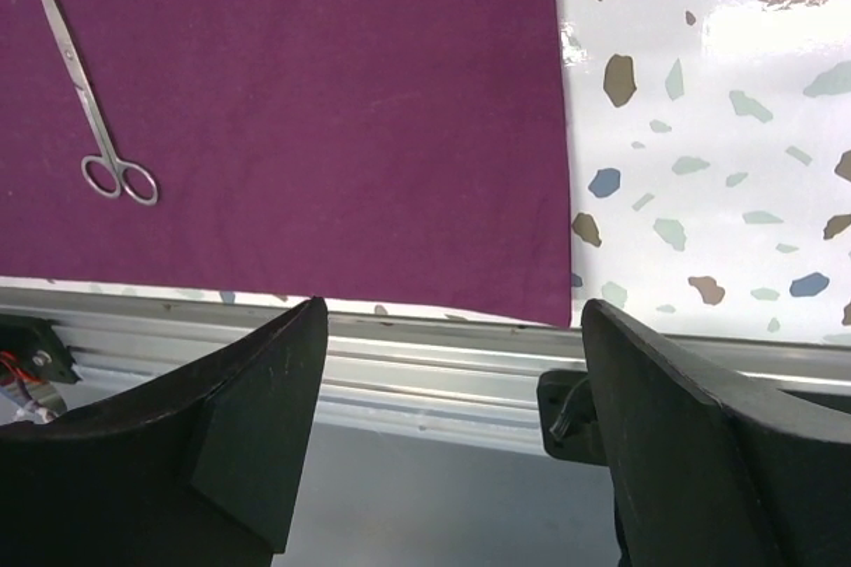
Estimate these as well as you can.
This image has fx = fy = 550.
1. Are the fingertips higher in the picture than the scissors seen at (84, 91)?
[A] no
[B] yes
A
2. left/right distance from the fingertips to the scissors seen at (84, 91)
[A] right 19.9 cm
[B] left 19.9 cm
B
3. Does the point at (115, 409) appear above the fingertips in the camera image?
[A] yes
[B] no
B
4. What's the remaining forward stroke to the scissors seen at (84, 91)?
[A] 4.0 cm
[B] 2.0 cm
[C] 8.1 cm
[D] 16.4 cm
D
